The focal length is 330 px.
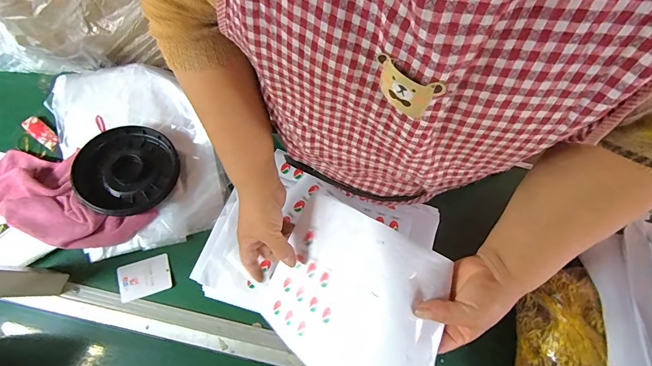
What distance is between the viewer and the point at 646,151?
0.953ft

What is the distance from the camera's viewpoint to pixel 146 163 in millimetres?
497

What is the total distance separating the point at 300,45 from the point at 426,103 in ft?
0.309

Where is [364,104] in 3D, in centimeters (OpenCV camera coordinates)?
(2.9, -6.0, 25.3)

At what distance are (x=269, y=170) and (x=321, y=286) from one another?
154 mm

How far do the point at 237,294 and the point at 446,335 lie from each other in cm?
27.2

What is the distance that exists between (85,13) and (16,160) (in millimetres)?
258

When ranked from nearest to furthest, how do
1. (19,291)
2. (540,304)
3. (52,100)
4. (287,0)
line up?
(287,0), (19,291), (540,304), (52,100)

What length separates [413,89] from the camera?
20.8cm

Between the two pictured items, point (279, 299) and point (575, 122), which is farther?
point (279, 299)

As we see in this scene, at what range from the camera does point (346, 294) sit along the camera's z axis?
0.382 m

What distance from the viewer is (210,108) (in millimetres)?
348

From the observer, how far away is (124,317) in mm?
439

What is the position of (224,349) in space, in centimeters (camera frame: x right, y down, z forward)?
(-13.7, 22.4, 44.1)

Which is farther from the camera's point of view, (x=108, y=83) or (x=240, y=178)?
(x=108, y=83)

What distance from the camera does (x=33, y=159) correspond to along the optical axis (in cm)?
49.1

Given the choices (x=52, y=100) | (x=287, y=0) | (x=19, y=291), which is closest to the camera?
(x=287, y=0)

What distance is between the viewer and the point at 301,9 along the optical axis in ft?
0.679

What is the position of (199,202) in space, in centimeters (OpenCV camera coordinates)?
(-19.2, 3.0, 49.3)

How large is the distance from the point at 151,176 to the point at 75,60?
248mm

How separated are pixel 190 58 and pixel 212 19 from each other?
0.045 m

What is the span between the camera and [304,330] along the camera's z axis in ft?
1.307

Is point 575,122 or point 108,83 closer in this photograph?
point 575,122
